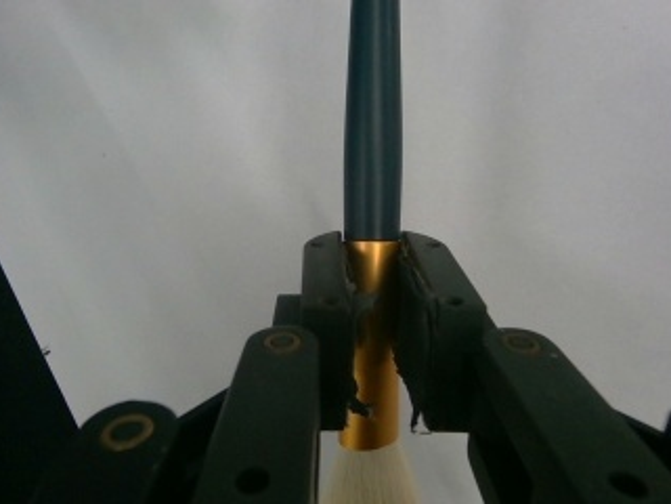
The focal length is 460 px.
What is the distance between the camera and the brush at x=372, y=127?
about 3.2 inches

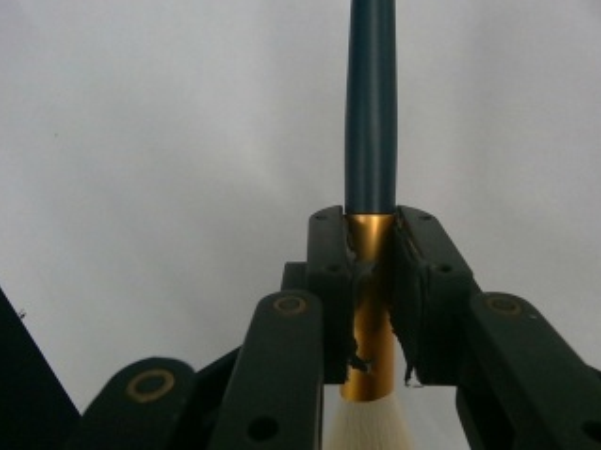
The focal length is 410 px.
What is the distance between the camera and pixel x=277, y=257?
about 6.6 inches

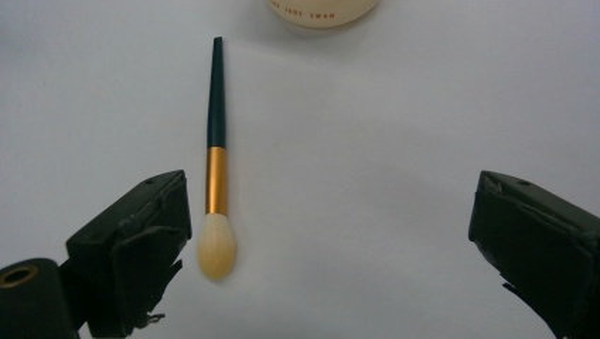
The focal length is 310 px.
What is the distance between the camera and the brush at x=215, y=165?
about 7.9 inches

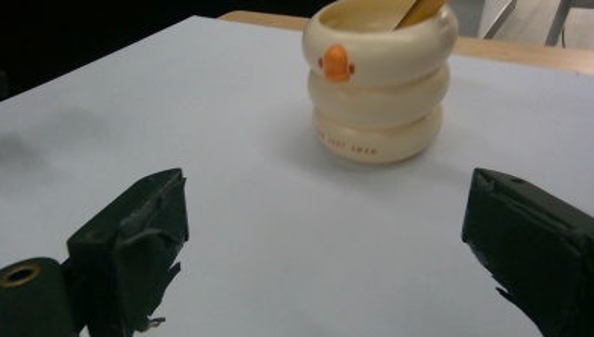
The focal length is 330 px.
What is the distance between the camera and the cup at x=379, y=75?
about 7.7 inches

